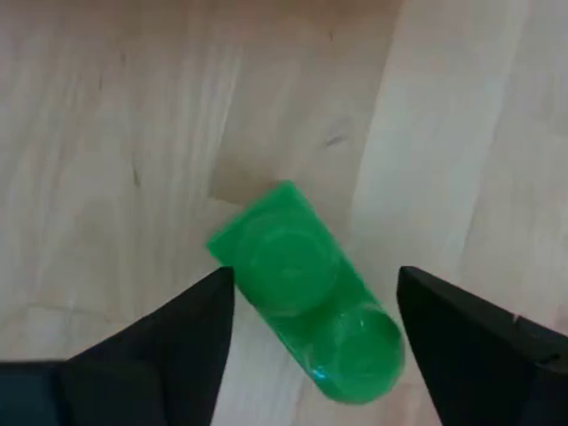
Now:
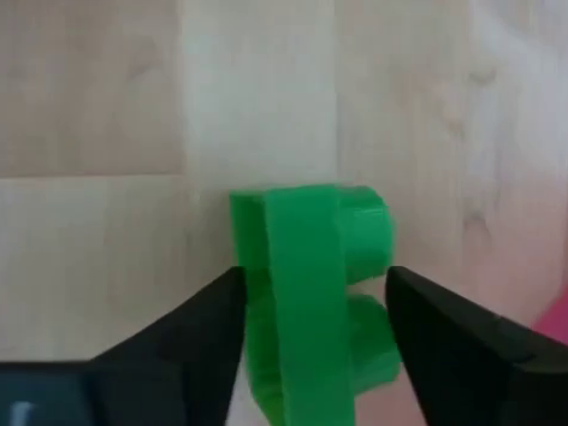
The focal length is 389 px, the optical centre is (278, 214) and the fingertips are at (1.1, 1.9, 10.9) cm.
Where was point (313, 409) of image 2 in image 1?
out of view
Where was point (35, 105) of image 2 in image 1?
[252, 148]
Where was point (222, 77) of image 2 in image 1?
[393, 159]
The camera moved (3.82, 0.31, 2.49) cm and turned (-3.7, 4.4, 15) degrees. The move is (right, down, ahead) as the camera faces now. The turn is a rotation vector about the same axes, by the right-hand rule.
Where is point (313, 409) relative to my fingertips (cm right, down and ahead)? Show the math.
Same point in image 1: out of view, so can't triangulate
Depth: about 8.9 cm
Right of the camera = (x - centre x) * depth / focal length = (313 - 278) * 8.9 / 389 = 0.8 cm
Down from the camera = (y - centre y) * depth / focal length = (409 - 214) * 8.9 / 389 = 4.5 cm
Offset = (right, down, depth) - fingertips = (0.8, 4.5, 8.9) - (1.1, 1.9, 10.9) = (-0.3, 2.6, -2.0) cm
Between the fingers? maybe
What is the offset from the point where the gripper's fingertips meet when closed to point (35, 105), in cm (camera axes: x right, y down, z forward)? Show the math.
Same point in image 1: (252, 148)
Lens distortion: small
Corrected for the turn = (252, 148) rotated by (3.7, -4.4, -15) degrees = (202, 135)
Disparity in x = 202 - 35 = 167 px
Pixels from centre = 202 - 278 = -76 px
Depth = (focal length * move right - pixels from centre * move ahead) / disparity = (389 * 3.82 - (-76) * 2.49) / 167 = (1485.98 - (-189.24)) / 167 = 1675.22 / 167 = 10.0 cm
Right of the camera = (x - centre x) * depth / focal length = (35 - 278) * 10.0 / 389 = -6.2 cm
Down from the camera = (y - centre y) * depth / focal length = (105 - 214) * 10.0 / 389 = -2.8 cm
Offset = (right, down, depth) - fingertips = (-6.2, -2.8, 10.0) - (1.1, 1.9, 10.9) = (-7.3, -4.7, -0.9) cm
Between the fingers? no
